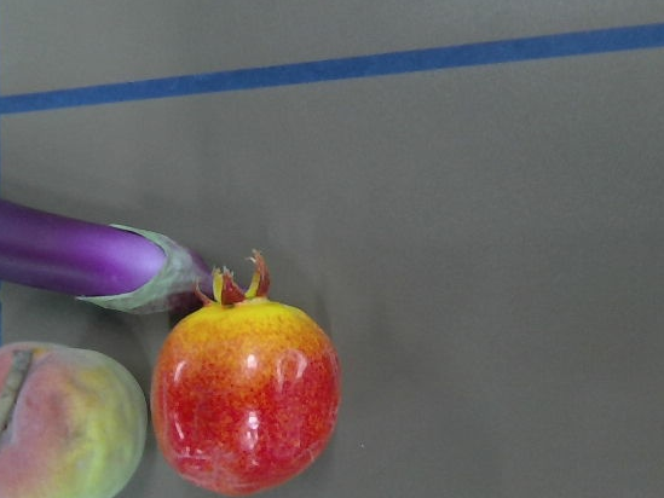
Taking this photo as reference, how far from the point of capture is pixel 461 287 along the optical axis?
10.10 inches

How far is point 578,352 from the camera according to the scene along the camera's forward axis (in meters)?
0.248

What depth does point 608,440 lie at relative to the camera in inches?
9.71

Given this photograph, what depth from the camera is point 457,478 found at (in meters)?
0.258

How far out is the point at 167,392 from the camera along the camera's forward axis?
0.692 ft

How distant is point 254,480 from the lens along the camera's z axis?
210 millimetres

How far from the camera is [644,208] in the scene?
0.242 m

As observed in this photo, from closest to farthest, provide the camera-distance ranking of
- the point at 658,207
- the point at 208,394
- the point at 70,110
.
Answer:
the point at 208,394, the point at 658,207, the point at 70,110

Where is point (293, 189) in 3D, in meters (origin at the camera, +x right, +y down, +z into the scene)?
(-0.019, -0.029, 0.271)

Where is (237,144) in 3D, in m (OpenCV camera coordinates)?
(-0.047, -0.052, 0.276)

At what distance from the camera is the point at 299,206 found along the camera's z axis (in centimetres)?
27.0

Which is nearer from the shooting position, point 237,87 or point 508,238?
point 508,238

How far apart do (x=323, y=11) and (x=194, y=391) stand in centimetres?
18.4

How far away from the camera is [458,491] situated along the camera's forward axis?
258mm

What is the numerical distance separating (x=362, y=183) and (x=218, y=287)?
0.083m

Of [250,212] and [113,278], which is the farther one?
[250,212]

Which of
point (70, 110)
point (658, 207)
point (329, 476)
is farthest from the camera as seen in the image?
point (70, 110)

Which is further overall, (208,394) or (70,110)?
(70,110)

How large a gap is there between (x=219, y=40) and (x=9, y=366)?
0.180 metres

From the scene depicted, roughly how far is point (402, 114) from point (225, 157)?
0.089m

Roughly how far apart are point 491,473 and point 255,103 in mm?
206

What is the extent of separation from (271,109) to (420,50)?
0.076 metres

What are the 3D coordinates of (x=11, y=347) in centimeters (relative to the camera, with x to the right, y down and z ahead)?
(-14.4, 4.4, 24.8)
